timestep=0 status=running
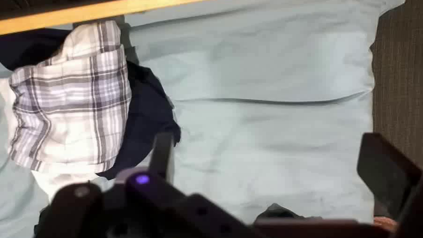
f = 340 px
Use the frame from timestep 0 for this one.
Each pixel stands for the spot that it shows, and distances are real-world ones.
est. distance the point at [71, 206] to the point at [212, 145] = 605 millimeters
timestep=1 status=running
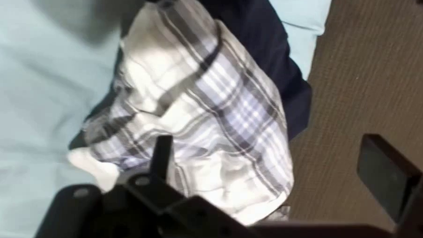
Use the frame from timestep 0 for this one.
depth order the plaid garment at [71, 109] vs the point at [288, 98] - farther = the point at [288, 98]
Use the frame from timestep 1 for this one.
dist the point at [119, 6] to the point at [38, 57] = 97 millimeters
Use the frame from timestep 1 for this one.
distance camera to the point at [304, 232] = 95 millimeters
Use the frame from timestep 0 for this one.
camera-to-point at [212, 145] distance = 703 millimeters
